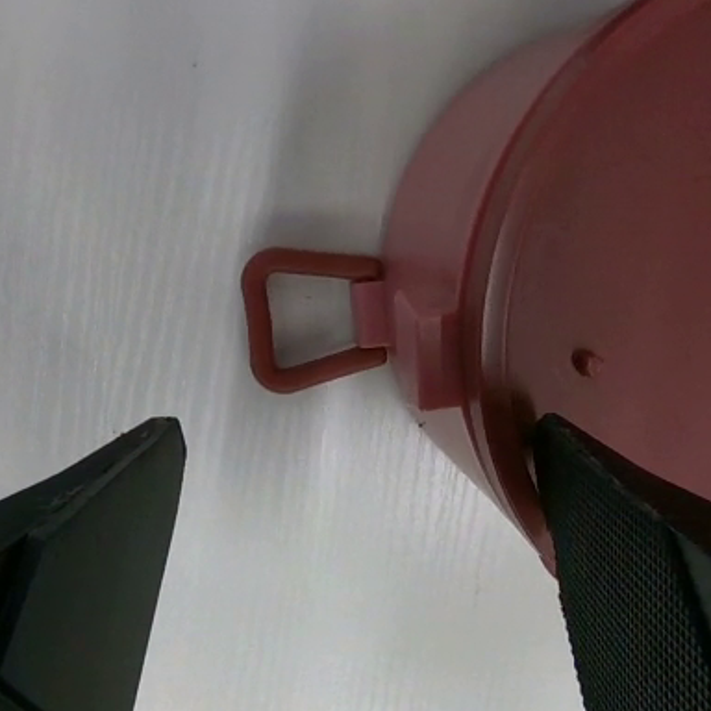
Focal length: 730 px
which way to nudge the arm for the red handle, left or right
Answer:
left
How far to go forward till I'm level with the red handle, in metres? Number only.
Answer:
0.057
how much do we shift the wrist sideways to center the fingers on the lid at (704,274)
(in metres)
Answer:
0.074 to the right
